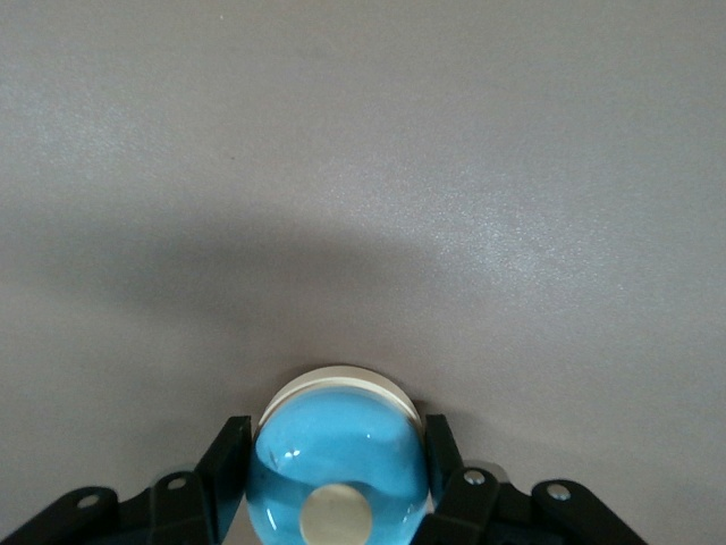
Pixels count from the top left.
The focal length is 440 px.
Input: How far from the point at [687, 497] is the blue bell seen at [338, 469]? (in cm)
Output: 13.5
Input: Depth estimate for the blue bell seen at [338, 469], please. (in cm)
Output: 12.1
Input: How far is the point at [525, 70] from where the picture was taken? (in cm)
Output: 15.3
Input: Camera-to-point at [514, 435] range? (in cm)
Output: 16.0
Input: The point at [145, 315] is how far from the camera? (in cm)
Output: 16.0
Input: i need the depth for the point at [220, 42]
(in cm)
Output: 15.4
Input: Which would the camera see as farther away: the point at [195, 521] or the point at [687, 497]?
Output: point at [687, 497]
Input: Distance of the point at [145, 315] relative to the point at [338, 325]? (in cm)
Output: 7.1
